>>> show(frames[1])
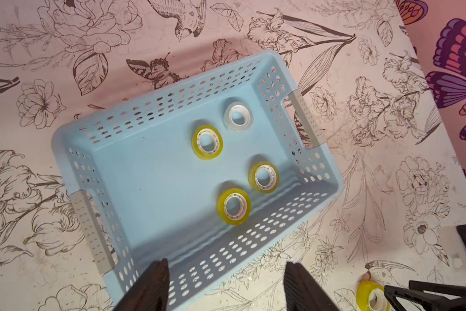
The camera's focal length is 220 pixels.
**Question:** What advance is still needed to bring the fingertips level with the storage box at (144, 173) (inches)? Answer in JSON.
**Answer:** {"estimate_in": 8.0}

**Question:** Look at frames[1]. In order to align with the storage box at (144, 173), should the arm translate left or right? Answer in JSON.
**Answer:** {"estimate": "left"}

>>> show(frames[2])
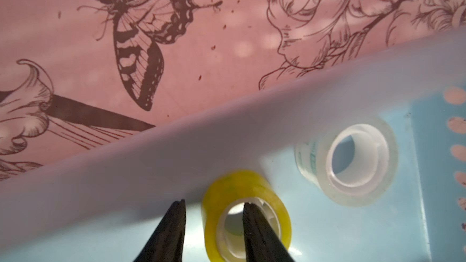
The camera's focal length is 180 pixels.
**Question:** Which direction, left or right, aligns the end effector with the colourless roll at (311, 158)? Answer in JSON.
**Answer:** {"estimate": "right"}

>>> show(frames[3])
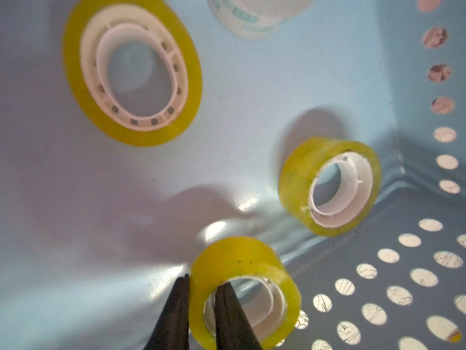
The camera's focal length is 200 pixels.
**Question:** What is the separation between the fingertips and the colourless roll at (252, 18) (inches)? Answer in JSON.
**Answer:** {"estimate_in": 4.3}

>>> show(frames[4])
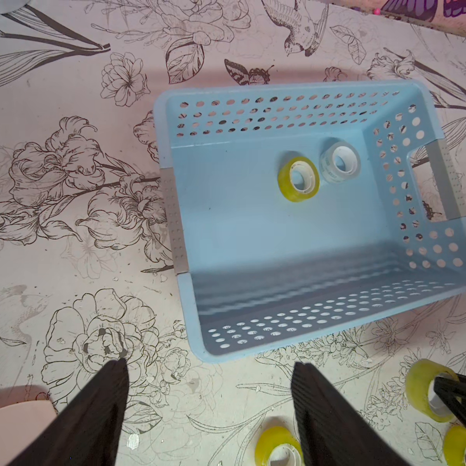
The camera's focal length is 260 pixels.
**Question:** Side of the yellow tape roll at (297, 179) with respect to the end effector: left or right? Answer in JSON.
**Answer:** {"estimate": "right"}

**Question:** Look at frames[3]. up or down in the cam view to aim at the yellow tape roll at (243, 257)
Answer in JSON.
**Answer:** {"estimate": "up"}

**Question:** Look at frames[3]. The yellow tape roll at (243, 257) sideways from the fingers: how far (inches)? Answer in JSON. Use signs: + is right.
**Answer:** {"right_in": 0.6}

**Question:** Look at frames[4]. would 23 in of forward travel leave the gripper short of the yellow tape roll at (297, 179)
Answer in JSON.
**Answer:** {"estimate": false}

